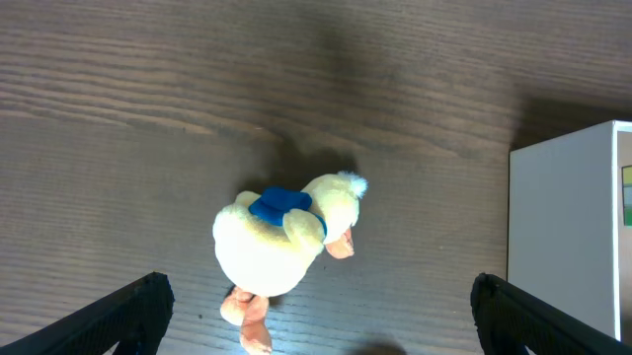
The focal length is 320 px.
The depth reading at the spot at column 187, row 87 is 28.9 centimetres.
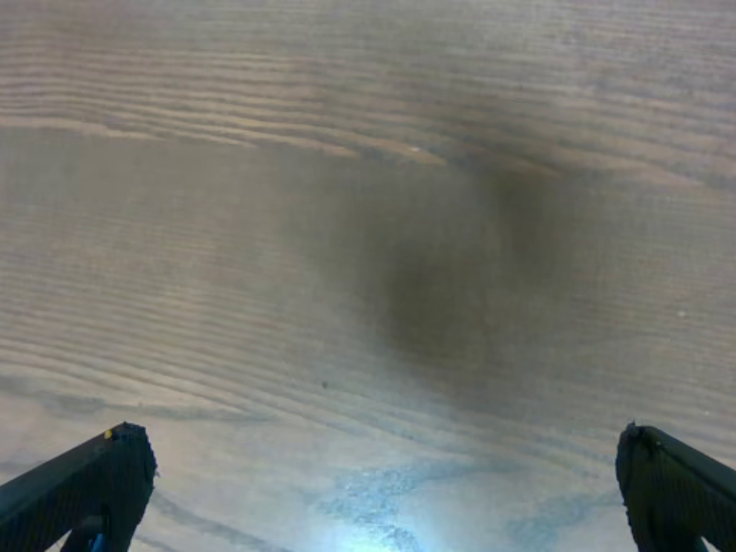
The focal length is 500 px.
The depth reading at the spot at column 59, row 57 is 41.5 centimetres.
